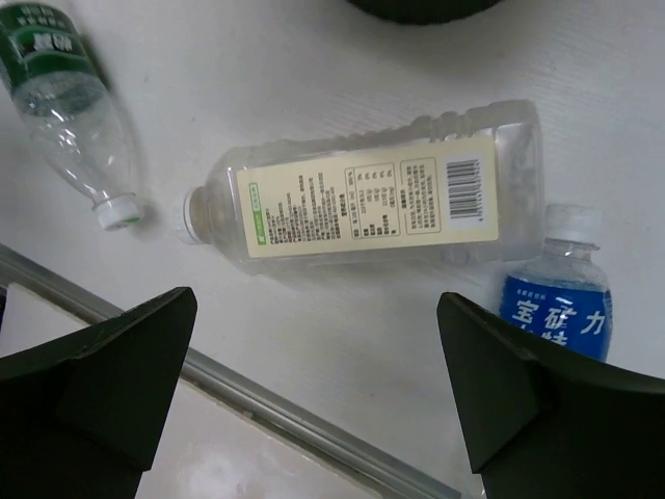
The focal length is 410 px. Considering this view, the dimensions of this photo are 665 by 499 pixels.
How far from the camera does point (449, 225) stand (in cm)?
20.6

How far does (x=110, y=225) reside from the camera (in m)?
0.323

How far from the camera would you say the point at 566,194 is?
261 mm

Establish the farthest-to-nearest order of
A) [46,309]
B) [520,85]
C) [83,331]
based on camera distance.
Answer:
[46,309] → [520,85] → [83,331]

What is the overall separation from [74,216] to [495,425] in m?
0.403

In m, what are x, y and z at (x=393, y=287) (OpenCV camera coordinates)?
(0.045, 0.024, 0.303)

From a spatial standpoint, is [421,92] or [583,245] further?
[421,92]

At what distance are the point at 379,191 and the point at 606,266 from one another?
0.166 meters

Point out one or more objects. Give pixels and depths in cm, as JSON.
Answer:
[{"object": "blue-label bottle", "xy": [556, 313], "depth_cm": 21.9}, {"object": "white-label bottle", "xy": [364, 199], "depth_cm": 21.5}]

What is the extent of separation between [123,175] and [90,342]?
0.301 meters

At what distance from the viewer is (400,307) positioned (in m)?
0.304

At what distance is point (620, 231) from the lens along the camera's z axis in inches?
10.08

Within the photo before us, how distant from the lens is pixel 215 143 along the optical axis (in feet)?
1.062

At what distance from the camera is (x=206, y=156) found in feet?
1.076

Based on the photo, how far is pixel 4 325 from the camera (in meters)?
0.424

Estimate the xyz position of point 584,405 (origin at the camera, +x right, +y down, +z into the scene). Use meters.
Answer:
(0.040, 0.024, 0.064)

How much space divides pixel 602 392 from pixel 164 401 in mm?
115

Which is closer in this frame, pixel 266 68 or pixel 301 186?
pixel 301 186
